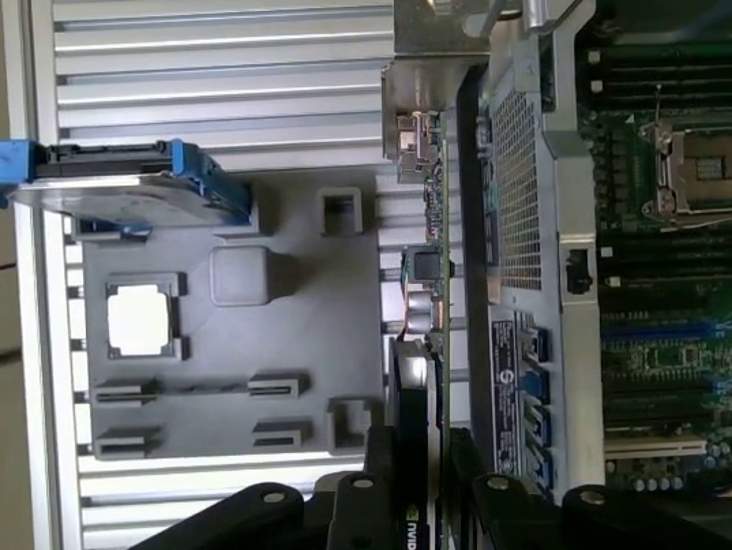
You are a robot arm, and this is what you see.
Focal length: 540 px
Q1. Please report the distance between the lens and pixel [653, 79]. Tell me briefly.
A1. Looks like 0.378 m.

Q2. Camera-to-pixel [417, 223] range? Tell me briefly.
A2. Around 0.404 m.

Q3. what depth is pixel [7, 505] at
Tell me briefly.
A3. 1.245 m from the camera.

